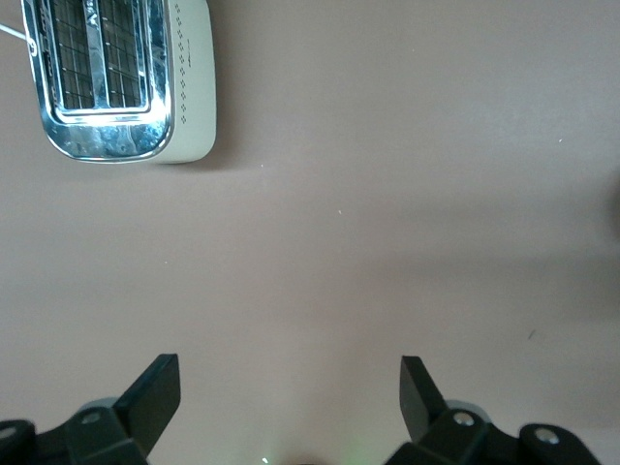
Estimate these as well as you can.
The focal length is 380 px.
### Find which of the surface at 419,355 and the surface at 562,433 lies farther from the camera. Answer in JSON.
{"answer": "surface at 419,355"}

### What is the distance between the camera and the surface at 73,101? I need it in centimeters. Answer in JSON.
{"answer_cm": 41.6}

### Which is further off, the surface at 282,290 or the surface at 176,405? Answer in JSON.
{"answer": "surface at 282,290"}

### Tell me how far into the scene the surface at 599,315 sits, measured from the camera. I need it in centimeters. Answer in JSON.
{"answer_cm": 59.9}

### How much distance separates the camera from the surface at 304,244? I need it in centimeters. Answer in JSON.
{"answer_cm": 60.4}

